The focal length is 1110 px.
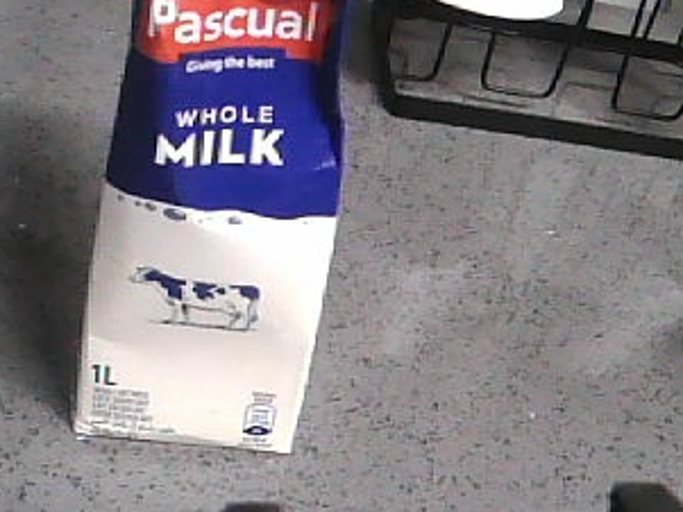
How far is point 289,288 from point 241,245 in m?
0.022

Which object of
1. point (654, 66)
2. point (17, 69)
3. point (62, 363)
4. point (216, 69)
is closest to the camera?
point (216, 69)

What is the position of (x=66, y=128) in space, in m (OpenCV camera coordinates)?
(-0.124, -0.058, 0.533)

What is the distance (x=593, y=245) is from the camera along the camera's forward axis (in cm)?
54.1

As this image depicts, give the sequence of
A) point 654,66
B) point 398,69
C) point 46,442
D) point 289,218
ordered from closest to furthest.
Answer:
point 289,218
point 46,442
point 398,69
point 654,66

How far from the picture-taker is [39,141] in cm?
52.1

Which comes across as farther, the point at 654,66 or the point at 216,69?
the point at 654,66

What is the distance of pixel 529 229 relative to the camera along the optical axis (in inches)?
21.34

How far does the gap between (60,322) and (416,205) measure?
186mm

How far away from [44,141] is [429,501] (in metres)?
0.250

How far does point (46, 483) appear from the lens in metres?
0.368

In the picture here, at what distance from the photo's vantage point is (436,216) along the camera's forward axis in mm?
536

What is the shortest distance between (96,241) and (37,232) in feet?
0.461

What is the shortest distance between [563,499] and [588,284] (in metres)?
0.141

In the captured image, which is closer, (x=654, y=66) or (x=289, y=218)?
(x=289, y=218)

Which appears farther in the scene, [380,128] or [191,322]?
[380,128]

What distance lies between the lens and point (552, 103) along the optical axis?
64.8 cm

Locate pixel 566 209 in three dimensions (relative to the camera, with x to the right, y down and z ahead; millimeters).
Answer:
(115, -24, 563)

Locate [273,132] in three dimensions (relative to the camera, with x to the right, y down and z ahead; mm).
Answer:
(-19, -35, 319)

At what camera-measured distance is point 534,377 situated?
0.455 meters

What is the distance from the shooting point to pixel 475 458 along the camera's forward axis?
0.412 m

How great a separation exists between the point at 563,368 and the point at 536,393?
0.023m

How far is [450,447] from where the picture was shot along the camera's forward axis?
0.414 m
